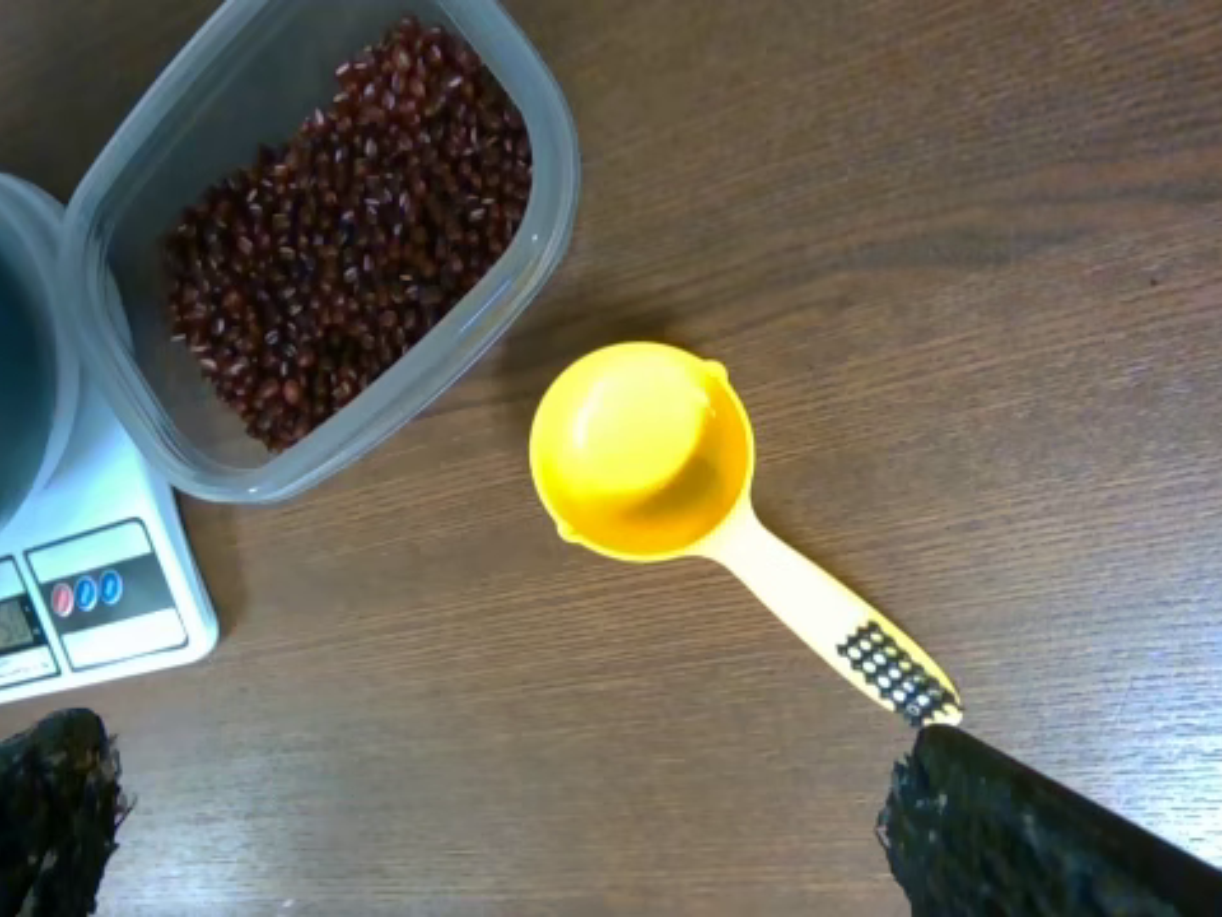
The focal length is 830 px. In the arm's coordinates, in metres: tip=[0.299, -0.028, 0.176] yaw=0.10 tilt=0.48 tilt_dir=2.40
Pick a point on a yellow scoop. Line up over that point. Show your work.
Yellow scoop: at (642, 436)
Spot straight below the gripper: (693, 541)
Error right in the picture ≈ -0.017 m
Error up in the picture ≈ 0.030 m
Picture right, in the arm's axes = (cos(yaw), sin(yaw)) = (cos(0.10), sin(0.10)) = (0.995, 0.100)
Picture up, in the arm's axes = (-sin(yaw), cos(yaw)) = (-0.100, 0.995)
Move = error right × picture right + error up × picture up = -0.017 × (0.995, 0.100) + 0.030 × (-0.100, 0.995) = (-0.020, 0.028) m
Target = tip + move = (0.299, -0.028) + (-0.020, 0.028) = (0.279, 0.000) m
Distance to move = √((-0.020)² + 0.028²) = 0.034 m
Lined up before the move (within 0.02 m)? 0.034 ≥ 0.02, so no
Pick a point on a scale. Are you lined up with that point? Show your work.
Scale: at (67, 610)
Spot straight below the gripper: (693, 541)
Error right in the picture ≈ -0.258 m
Error up in the picture ≈ -0.047 m
Picture right, in the arm's axes = (cos(yaw), sin(yaw)) = (cos(0.10), sin(0.10)) = (0.995, 0.100)
Picture up, in the arm's axes = (-sin(yaw), cos(yaw)) = (-0.100, 0.995)
Move = error right × picture right + error up × picture up = -0.258 × (0.995, 0.100) + (-0.047) × (-0.100, 0.995) = (-0.252, -0.073) m
Target = tip + move = (0.299, -0.028) + (-0.252, -0.073) = (0.047, -0.101) m
Distance to move = √((-0.252)² + (-0.073)²) = 0.262 m
Lined up (within 0.02 m)? 0.262 ≥ 0.02, so no
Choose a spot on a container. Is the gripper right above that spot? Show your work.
Container: at (248, 80)
Spot straight below the gripper: (693, 541)
Error right in the picture ≈ -0.127 m
Error up in the picture ≈ 0.134 m
Picture right, in the arm's axes = (cos(yaw), sin(yaw)) = (cos(0.10), sin(0.10)) = (0.995, 0.100)
Picture up, in the arm's axes = (-sin(yaw), cos(yaw)) = (-0.100, 0.995)
Move = error right × picture right + error up × picture up = -0.127 × (0.995, 0.100) + 0.134 × (-0.100, 0.995) = (-0.140, 0.121) m
Target = tip + move = (0.299, -0.028) + (-0.140, 0.121) = (0.159, 0.093) m
Distance to move = √((-0.140)² + 0.121²) = 0.185 m
Lined up (within 0.02 m)? 0.185 ≥ 0.02, so no
